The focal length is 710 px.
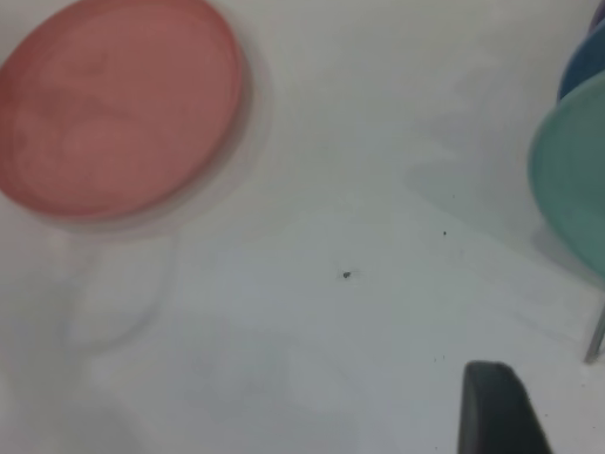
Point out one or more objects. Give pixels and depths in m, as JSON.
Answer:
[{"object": "plate", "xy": [111, 95], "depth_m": 0.527}]

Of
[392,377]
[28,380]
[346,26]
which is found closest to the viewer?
[392,377]

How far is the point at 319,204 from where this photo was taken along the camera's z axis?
45.8 cm

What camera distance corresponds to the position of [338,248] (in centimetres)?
44.2

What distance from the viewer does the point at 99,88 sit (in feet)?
1.75

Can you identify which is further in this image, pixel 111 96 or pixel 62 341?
pixel 111 96

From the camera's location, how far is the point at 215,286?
0.45 meters

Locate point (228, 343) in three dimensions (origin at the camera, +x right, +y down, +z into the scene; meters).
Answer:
(-0.045, 0.071, 0.432)

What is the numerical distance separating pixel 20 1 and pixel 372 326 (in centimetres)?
41.3

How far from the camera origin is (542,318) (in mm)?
395

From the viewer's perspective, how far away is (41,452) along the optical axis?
1.411 feet

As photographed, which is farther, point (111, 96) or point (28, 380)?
point (111, 96)

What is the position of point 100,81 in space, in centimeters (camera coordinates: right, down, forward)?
(-15.0, -10.8, 53.4)

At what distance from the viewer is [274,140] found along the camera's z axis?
1.596ft

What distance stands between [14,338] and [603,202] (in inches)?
14.29

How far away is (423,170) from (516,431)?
0.36m

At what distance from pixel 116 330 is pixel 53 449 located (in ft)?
0.26

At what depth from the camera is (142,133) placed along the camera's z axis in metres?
0.51
